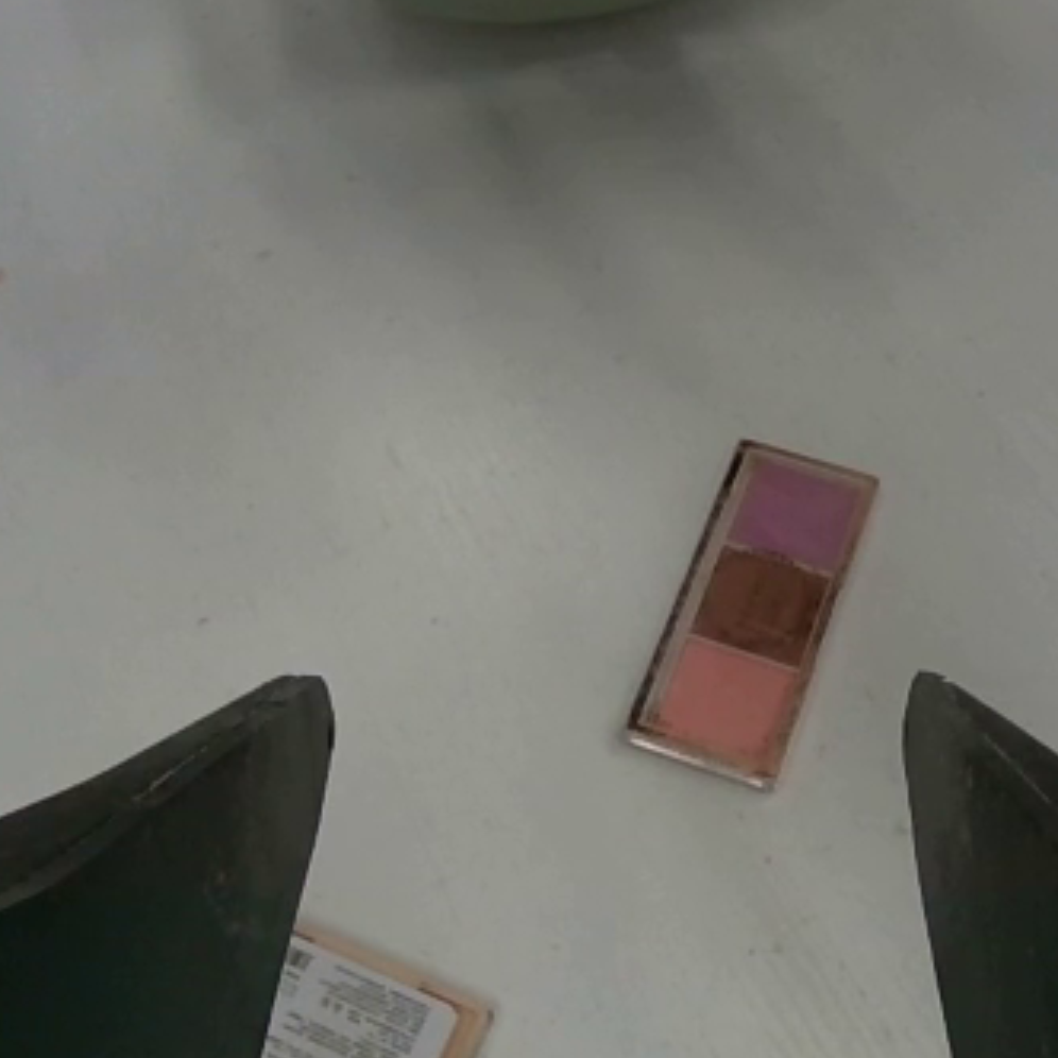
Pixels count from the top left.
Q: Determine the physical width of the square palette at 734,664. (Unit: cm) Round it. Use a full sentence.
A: The square palette at 734,664 is roughly 4 centimeters across.
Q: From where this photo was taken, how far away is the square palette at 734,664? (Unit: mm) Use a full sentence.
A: Measured from the camera, the square palette at 734,664 is 367 millimeters away.
